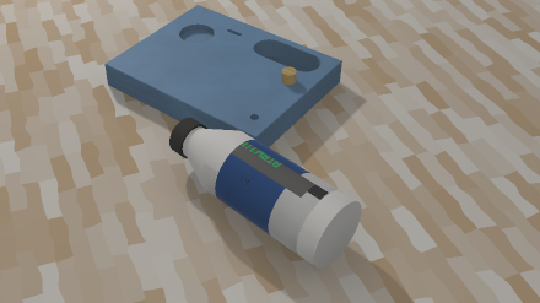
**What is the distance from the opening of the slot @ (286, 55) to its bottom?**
Roughly 2.0 centimeters

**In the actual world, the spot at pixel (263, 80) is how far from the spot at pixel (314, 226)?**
Roughly 19.0 centimeters

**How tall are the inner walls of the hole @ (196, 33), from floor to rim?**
Roughly 0.7 centimeters

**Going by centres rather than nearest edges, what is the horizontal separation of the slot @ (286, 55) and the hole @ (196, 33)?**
Roughly 9.3 centimeters

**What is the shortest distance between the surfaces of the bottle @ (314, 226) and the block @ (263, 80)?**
Roughly 1.3 centimeters

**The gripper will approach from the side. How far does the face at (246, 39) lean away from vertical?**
Roughly 89 degrees

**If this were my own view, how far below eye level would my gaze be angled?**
Roughly 42 degrees

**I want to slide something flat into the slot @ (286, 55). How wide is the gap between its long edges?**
Roughly 3.0 centimeters

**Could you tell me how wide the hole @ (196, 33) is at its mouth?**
Roughly 3.4 centimeters

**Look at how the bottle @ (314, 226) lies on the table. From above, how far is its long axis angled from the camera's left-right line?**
Roughly 41 degrees

